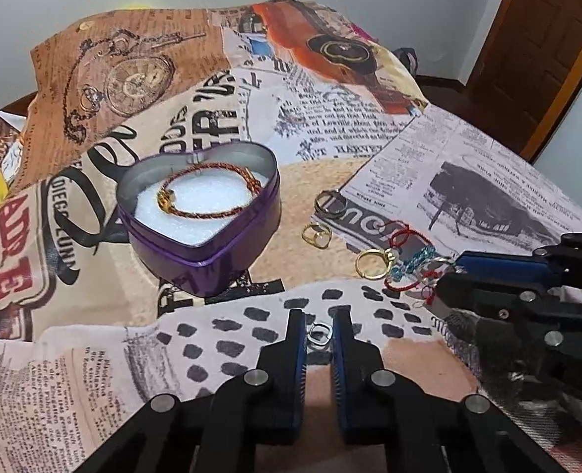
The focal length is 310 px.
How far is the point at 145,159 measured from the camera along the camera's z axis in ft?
0.599

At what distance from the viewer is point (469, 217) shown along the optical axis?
203mm

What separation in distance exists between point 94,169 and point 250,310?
19.8cm

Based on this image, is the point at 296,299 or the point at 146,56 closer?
the point at 296,299

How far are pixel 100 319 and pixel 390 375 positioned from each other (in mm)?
150

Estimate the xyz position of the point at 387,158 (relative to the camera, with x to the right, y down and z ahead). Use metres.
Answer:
(0.082, -0.068, 0.246)

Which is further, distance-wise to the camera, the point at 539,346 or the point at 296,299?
the point at 296,299

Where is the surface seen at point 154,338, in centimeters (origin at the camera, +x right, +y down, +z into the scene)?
(-6.9, 5.0, 13.4)

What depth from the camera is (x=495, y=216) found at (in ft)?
0.667

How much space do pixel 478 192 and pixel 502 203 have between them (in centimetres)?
2.5

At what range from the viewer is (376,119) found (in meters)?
0.288

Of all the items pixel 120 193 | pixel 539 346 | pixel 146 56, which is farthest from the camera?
pixel 146 56

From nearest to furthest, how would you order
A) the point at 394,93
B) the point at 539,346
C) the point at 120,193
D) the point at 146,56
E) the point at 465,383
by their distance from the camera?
the point at 539,346, the point at 465,383, the point at 120,193, the point at 394,93, the point at 146,56

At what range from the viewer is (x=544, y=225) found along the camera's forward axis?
0.658 ft

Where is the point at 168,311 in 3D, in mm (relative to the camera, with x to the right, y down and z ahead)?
(-62, 37, 142)

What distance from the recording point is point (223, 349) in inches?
4.97

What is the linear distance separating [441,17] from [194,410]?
2088mm

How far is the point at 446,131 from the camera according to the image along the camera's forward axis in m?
0.289

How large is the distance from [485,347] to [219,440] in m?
0.132

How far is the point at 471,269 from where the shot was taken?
0.138 meters

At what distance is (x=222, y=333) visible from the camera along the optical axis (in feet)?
0.434

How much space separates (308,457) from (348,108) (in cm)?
29.5

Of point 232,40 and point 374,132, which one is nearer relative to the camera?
point 374,132
